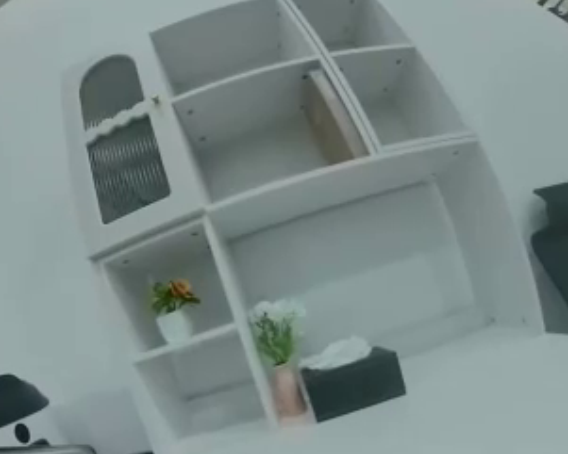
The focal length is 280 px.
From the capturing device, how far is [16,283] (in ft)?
2.691

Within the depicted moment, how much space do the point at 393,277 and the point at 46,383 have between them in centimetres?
123.5

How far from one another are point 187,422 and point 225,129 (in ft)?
2.816

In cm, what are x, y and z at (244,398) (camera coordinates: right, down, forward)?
(-10.7, 46.3, 67.3)

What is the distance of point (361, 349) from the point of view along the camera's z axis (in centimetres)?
58.6

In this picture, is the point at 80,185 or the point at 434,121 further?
the point at 434,121

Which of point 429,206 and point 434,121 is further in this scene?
point 429,206

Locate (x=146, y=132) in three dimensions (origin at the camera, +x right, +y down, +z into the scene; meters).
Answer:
(-0.319, -0.240, 0.663)

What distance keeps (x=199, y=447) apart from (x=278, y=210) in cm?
61.1

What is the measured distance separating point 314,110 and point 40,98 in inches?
47.93

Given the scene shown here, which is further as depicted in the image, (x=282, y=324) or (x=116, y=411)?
(x=116, y=411)

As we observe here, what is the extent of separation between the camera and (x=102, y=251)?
572 millimetres

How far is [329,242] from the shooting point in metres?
0.843

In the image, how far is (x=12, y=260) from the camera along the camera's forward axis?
33.38 inches

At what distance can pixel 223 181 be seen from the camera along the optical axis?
2.873 feet

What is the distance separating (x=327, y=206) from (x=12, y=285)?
3.876 ft

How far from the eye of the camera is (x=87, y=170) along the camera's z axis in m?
0.635

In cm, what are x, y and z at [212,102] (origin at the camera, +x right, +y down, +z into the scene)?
(-17.8, -33.1, 75.1)

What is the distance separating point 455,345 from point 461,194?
1.408 ft

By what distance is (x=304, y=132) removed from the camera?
924mm

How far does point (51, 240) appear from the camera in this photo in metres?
0.862
